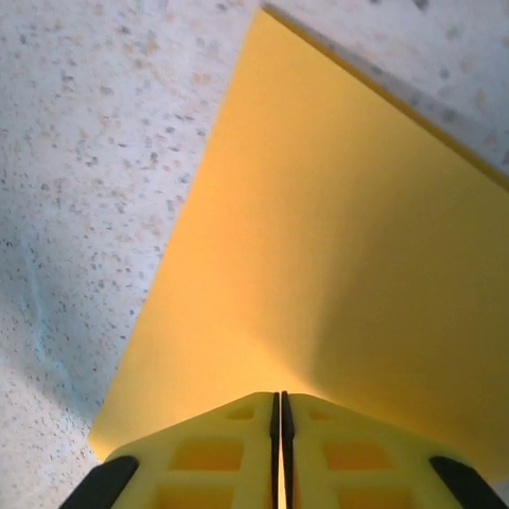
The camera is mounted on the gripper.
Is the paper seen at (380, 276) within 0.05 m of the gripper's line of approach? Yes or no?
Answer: yes
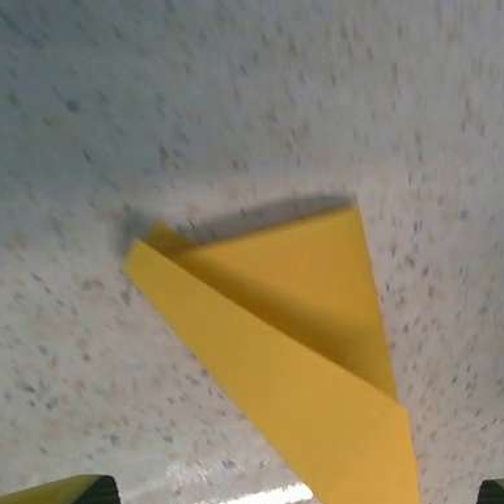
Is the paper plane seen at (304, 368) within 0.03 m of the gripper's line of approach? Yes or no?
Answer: yes
